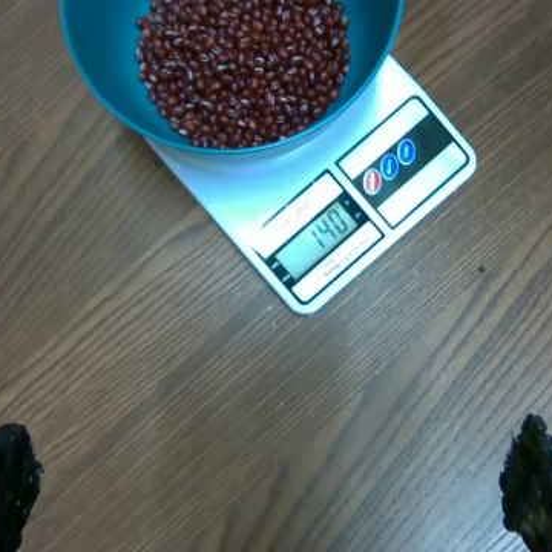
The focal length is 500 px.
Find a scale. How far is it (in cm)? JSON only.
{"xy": [313, 201], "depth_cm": 31.2}
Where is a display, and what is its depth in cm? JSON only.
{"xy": [330, 229], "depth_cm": 31.3}
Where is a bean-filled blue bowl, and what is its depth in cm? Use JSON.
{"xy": [101, 31], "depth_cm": 26.8}
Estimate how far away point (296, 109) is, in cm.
28.7
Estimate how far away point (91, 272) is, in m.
0.336
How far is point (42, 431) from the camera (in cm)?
32.9
